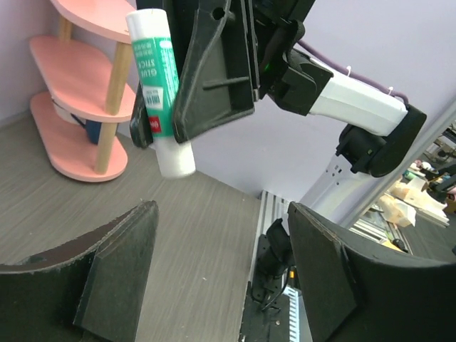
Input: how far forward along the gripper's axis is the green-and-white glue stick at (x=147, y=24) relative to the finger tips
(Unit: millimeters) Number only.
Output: 52
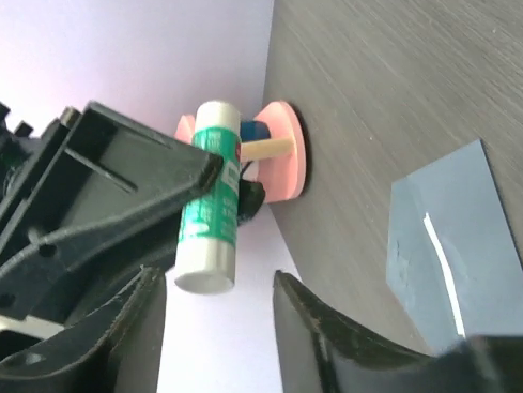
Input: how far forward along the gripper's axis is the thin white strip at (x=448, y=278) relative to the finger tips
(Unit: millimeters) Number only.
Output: 145
